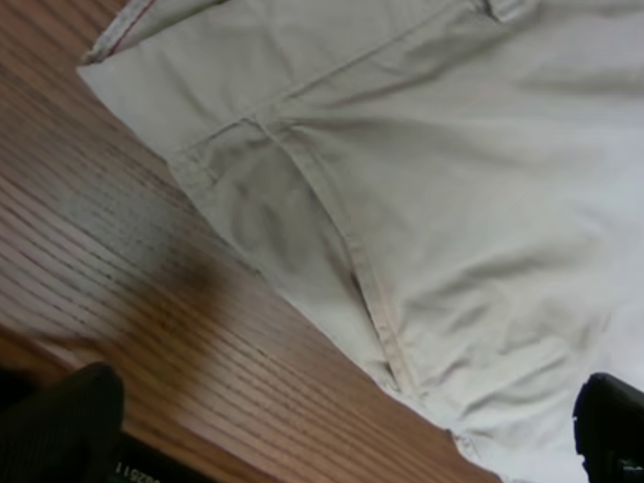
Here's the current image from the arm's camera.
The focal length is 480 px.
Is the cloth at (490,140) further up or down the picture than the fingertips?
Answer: The cloth at (490,140) is further up in the picture.
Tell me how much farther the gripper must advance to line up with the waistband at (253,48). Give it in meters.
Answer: The waistband at (253,48): 0.125 meters.
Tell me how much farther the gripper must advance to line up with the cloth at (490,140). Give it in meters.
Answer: The cloth at (490,140): 0.131 meters.
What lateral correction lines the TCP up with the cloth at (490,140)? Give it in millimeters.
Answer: Approximately 60 millimeters to the right.
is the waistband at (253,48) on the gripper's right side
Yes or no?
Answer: no
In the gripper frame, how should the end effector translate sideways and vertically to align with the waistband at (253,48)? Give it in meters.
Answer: It's 0.038 meters to the left and 0.050 meters up in the gripper's frame.
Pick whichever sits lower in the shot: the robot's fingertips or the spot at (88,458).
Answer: The spot at (88,458) is lower in the shot.
